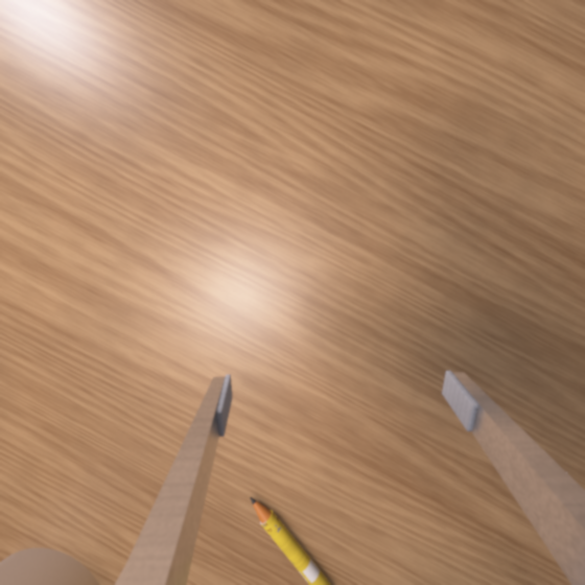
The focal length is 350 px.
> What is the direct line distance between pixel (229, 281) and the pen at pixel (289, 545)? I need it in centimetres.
My estimate is 16.8 centimetres.
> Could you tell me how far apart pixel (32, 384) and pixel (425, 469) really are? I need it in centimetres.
25.7 centimetres or so.
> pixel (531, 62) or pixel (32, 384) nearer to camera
The closer one is pixel (531, 62).
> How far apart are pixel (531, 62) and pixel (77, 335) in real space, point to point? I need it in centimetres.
I get 31.0 centimetres.
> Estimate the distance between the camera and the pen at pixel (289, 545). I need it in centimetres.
The camera is 21.5 centimetres from the pen at pixel (289, 545).
